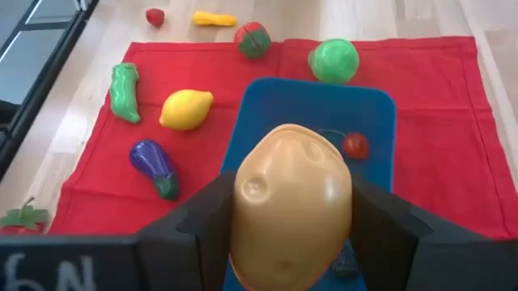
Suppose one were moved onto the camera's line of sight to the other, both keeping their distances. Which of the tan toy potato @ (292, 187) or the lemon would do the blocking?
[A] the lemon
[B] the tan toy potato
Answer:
[B] the tan toy potato
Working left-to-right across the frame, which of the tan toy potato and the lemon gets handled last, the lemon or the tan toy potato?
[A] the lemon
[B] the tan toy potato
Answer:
[B] the tan toy potato
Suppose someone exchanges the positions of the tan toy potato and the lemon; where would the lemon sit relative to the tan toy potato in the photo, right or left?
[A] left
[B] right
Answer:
[B] right
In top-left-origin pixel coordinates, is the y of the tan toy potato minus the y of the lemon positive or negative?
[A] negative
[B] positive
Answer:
[B] positive
